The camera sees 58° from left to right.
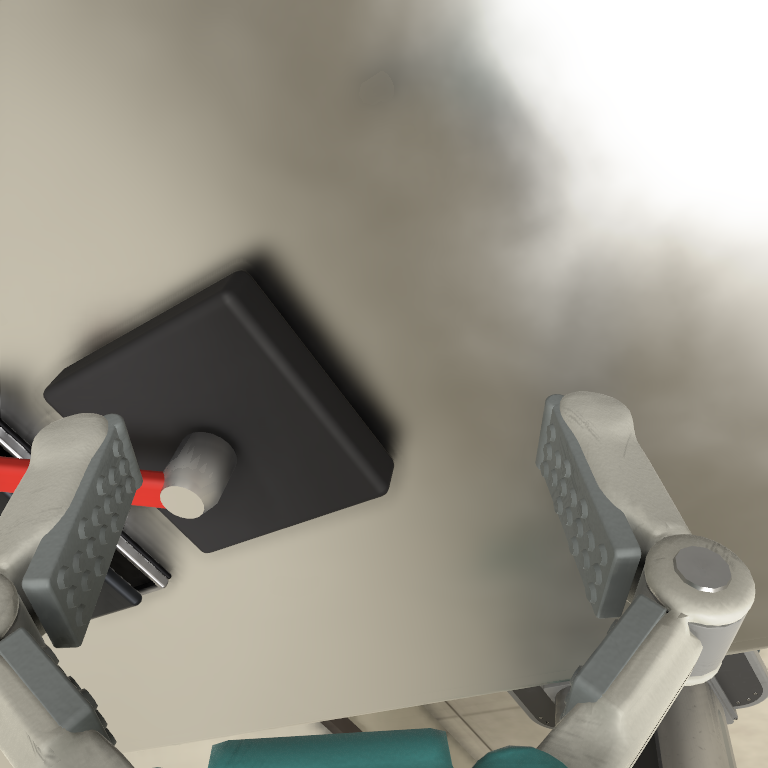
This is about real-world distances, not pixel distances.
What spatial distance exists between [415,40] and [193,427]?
6.03 inches

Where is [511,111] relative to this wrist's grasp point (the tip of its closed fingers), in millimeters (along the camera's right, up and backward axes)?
(43, 84, -71)

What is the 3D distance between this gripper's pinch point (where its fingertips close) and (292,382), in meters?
0.120

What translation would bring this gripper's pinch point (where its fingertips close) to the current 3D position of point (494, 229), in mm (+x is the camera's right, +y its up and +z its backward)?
(42, 56, -92)

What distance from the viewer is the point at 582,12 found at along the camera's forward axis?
0.174 metres

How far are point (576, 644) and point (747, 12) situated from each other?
268 millimetres

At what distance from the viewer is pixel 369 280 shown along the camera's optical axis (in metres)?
0.230

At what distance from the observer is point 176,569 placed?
348mm

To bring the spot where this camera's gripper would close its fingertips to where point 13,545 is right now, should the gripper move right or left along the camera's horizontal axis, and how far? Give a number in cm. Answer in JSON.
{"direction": "left", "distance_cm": 4.1}

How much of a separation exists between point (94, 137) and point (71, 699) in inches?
7.46

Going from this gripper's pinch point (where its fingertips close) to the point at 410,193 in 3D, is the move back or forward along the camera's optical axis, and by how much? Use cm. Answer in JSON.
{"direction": "forward", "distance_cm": 9.0}

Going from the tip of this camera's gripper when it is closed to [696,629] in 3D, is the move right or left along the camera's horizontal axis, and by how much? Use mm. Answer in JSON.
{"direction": "right", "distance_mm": 46}

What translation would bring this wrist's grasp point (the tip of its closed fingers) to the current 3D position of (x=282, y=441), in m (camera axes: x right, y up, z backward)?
(-0.030, -0.012, -0.134)

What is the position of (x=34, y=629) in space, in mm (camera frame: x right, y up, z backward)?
(-46, -32, -90)

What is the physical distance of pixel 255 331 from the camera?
227mm

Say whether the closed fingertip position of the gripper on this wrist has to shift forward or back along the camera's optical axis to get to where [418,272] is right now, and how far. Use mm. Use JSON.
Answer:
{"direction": "forward", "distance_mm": 106}

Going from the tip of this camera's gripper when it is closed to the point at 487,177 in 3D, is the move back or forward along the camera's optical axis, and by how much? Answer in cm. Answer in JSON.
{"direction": "forward", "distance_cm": 8.3}

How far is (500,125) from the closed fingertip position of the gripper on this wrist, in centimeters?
11.7

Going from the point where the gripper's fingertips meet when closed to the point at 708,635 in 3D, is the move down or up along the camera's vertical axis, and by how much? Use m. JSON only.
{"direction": "down", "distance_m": 0.022}

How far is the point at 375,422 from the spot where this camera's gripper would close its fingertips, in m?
0.148
